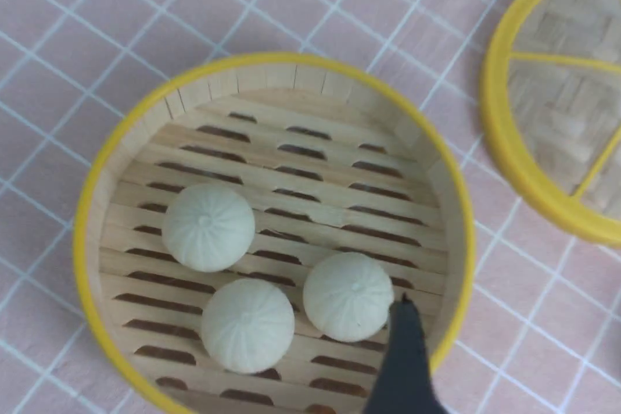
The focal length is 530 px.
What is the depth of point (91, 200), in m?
0.289
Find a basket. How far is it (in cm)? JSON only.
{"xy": [279, 125], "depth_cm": 33.8}
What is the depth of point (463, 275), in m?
0.298
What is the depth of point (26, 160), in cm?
34.6
